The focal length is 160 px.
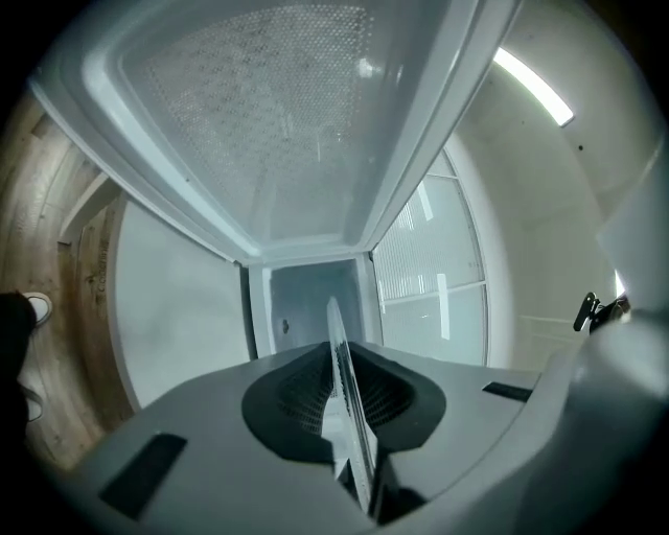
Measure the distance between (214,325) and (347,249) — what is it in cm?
24.2

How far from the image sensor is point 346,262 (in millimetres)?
319

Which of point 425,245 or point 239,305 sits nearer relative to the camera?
point 239,305

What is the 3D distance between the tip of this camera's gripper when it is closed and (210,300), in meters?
0.205

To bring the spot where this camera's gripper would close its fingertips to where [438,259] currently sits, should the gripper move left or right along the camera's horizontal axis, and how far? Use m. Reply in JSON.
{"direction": "right", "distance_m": 0.819}

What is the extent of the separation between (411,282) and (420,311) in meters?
0.236

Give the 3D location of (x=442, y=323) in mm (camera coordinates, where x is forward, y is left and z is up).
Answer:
(1071, -849, -466)

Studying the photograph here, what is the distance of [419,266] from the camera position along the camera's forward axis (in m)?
1.119

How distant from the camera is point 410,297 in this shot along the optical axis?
1.085 m

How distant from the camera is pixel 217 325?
0.643 ft

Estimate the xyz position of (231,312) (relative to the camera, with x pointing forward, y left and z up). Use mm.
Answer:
(237, 180, -83)

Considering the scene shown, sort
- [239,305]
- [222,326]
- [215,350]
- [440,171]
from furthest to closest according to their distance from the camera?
[440,171]
[239,305]
[222,326]
[215,350]

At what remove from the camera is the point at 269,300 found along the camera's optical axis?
293 mm

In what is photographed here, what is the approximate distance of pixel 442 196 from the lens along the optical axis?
4.008 feet

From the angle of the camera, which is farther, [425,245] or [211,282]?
[425,245]

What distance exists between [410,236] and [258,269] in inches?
45.23

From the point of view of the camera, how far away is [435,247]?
115.1 centimetres

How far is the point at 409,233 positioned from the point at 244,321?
3.949 feet

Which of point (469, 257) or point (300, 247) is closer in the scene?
point (300, 247)

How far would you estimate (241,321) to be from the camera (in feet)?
0.863

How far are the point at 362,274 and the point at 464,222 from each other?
154.1 cm

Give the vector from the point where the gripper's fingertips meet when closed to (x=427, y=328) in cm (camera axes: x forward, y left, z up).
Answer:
(94.8, -68.8, -43.4)

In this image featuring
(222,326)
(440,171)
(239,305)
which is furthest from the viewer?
(440,171)

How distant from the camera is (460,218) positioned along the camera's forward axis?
3.973 ft

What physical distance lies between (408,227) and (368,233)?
3.587 ft

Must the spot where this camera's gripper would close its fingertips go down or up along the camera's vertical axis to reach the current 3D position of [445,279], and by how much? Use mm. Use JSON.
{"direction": "down", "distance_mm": 65}

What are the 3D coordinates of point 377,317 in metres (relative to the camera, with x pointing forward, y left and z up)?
(0.280, -0.078, -0.097)
